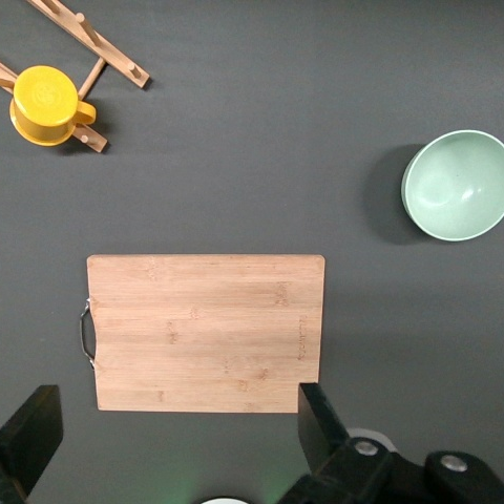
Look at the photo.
Prompt: 80 cm forward along the gripper axis — would that still leave it short of the cutting board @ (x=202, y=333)?
Response: No

Prompt: is it lined up with the cutting board within 5.1 cm or not
Response: No

